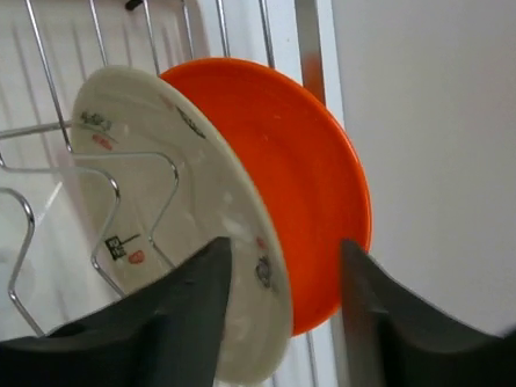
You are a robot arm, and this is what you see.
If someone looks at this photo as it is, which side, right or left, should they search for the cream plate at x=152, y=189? left
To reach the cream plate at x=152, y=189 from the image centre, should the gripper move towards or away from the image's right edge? away from
